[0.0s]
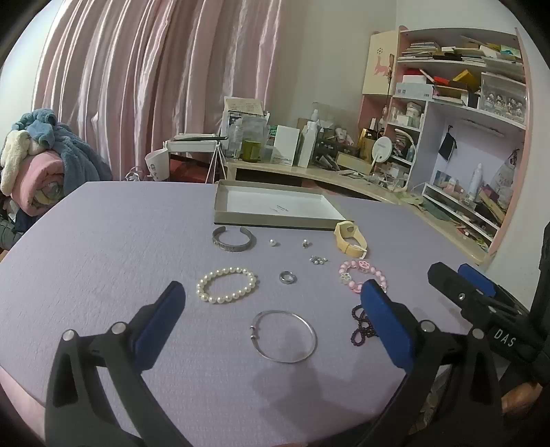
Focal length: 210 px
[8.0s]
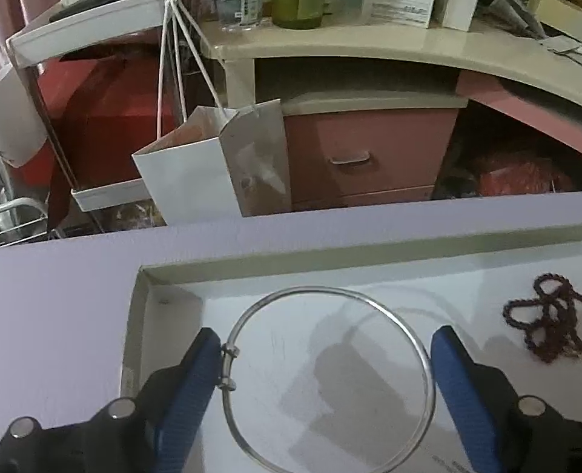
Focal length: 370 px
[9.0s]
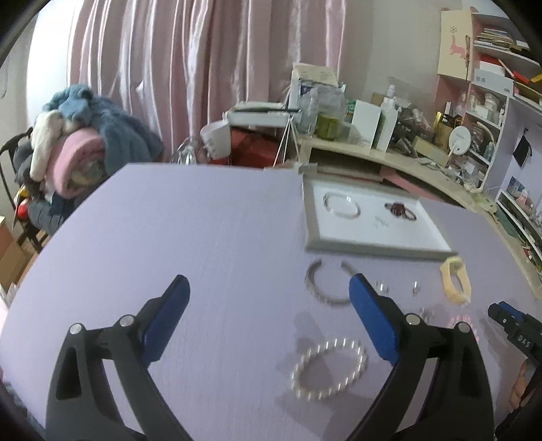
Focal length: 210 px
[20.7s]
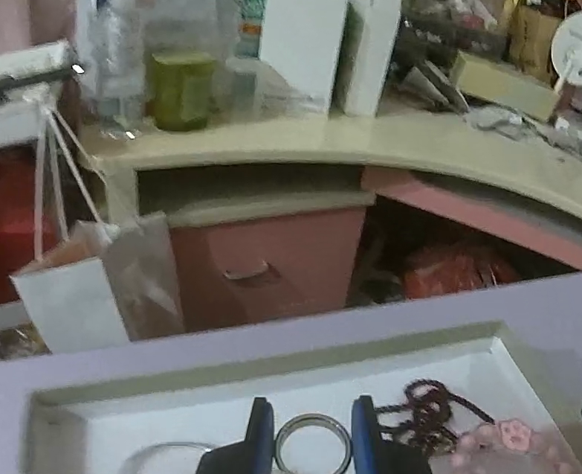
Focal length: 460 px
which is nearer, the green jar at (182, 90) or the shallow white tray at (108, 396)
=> The shallow white tray.
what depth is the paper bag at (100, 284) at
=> Approx. 18.2 inches.
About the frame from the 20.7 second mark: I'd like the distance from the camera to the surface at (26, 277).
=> Approx. 17.4 inches.
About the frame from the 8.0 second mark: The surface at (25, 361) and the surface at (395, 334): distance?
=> Approx. 7.9 inches.
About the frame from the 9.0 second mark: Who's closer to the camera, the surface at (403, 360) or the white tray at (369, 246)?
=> The surface at (403, 360).
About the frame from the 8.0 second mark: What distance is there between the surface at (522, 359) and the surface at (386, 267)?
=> Approx. 3.5 inches.
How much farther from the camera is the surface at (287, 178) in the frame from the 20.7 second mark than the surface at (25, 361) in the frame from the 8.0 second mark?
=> 20.0 inches.
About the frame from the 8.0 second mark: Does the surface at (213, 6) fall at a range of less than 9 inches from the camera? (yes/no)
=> No.
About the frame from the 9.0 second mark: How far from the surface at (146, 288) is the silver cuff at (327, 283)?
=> Approx. 8.6 inches.
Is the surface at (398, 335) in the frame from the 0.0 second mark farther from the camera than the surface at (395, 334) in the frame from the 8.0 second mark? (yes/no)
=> No.
